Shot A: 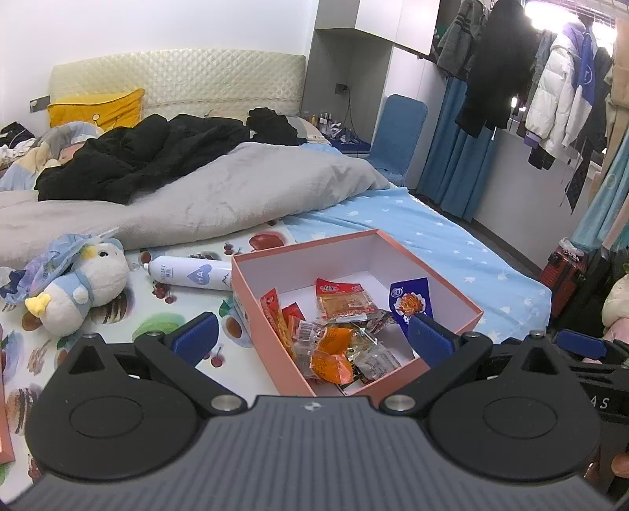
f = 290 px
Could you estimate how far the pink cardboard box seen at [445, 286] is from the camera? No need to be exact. 50 cm
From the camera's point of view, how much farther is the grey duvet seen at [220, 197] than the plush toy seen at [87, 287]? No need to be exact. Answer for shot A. 34 cm
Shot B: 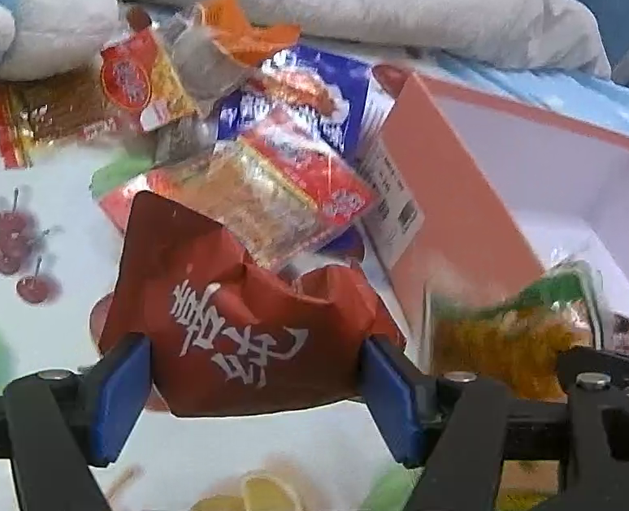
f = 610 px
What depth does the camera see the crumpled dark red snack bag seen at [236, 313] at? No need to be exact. 14 cm
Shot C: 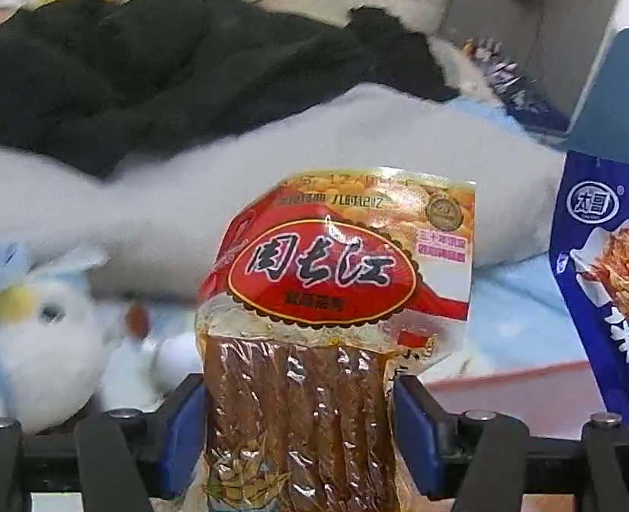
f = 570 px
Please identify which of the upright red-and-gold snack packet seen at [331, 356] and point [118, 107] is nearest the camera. the upright red-and-gold snack packet seen at [331, 356]
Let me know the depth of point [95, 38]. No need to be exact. 72 cm
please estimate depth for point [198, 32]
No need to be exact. 81 cm
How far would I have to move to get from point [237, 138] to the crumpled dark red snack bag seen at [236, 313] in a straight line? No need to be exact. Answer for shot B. 31 cm
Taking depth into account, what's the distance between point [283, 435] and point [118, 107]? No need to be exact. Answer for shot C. 61 cm
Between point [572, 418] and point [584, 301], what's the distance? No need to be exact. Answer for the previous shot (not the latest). 14 cm
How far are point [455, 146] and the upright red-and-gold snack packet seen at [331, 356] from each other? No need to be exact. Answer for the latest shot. 77 cm
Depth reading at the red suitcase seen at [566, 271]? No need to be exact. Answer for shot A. 124 cm
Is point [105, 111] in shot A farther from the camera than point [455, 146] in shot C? yes
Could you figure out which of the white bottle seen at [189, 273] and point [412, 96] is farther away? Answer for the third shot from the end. point [412, 96]
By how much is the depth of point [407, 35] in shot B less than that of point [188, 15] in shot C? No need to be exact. 12 cm
